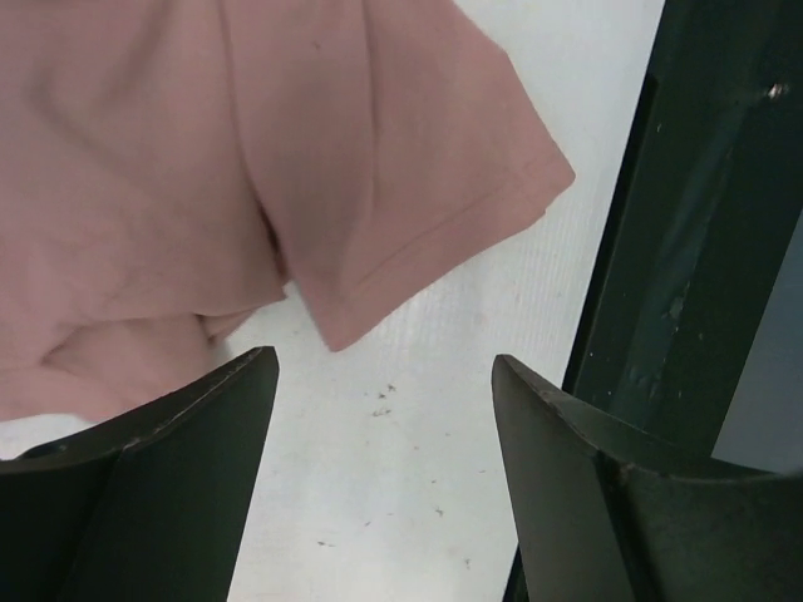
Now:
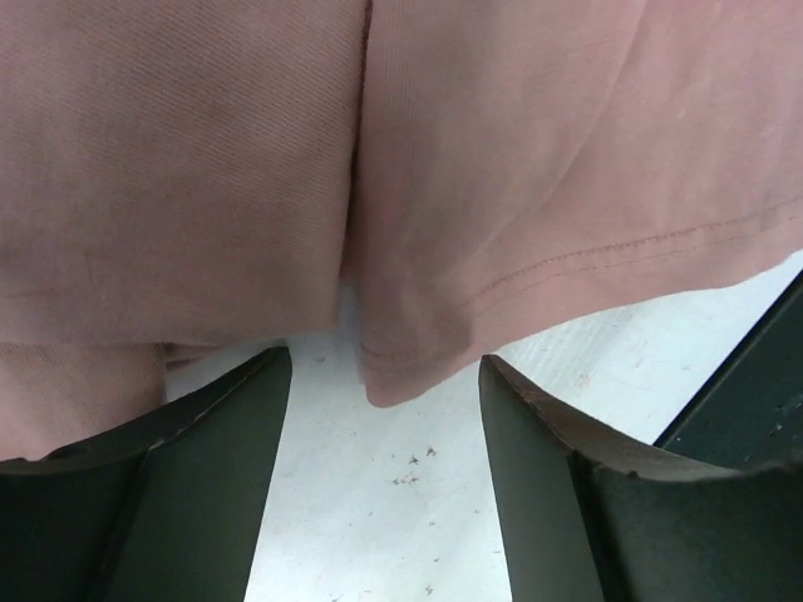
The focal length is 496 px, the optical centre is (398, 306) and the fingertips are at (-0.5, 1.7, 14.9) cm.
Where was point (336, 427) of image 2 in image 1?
[321, 376]
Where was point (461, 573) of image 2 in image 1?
[459, 494]
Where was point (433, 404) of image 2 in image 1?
[377, 351]
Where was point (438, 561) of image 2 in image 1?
[435, 482]
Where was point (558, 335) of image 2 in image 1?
[440, 288]
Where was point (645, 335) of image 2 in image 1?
[510, 277]
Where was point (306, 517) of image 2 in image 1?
[322, 449]
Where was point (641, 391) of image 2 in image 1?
[533, 320]
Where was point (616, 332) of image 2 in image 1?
[486, 278]
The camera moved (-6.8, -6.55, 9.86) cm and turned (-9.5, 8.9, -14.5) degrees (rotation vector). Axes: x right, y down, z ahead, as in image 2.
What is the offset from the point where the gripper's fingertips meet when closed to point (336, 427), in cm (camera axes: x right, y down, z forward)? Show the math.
Same point in image 1: (321, 376)
Lens distortion: small
With the camera's turn undone = (321, 376) rotated by (9.5, -8.9, 14.5) degrees = (236, 263)
Shift in y = 263 − 427 = -164 px
Pixels from centre = 263 − 306 = -43 px
Depth = (focal length × move down − pixels from centre × move ahead) / shift = (496 × (-6.55) − (-43) × 9.86) / (-164) = (-3248.8 − (-423.98)) / (-164) = -2824.82 / (-164) = 17.2 cm
Right of the camera = (x − centre x) × depth / focal length = (336 − 398) × 17.2 / 496 = -2.1 cm
Down from the camera = (y − centre y) × depth / focal length = (427 − 306) × 17.2 / 496 = 4.2 cm
Offset = (right, down, depth) − fingertips = (-2.1, 4.2, 17.2) − (-0.5, 1.7, 14.9) = (-1.6, 2.5, 2.3) cm
Would closing now pinch that exact spot? no
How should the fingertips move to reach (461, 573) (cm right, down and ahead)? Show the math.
Same point in image 1: (459, 494)
Lens distortion: small
With the camera's turn undone = (459, 494) rotated by (9.5, -8.9, 14.5) degrees = (345, 405)
Shift in y = 405 − 573 = -168 px
Pixels from centre = 405 − 306 = 99 px
Depth = (focal length × move down − pixels from centre × move ahead) / shift = (496 × (-6.55) − 99 × 9.86) / (-168) = (-3248.8 − 976.14) / (-168) = -4224.94 / (-168) = 25.1 cm
Right of the camera = (x − centre x) × depth / focal length = (461 − 398) × 25.1 / 496 = 3.2 cm
Down from the camera = (y − centre y) × depth / focal length = (573 − 306) × 25.1 / 496 = 13.5 cm
Offset = (right, down, depth) − fingertips = (3.2, 13.5, 25.1) − (-0.5, 1.7, 14.9) = (3.7, 11.8, 10.2) cm
Would closing now pinch that exact spot? no
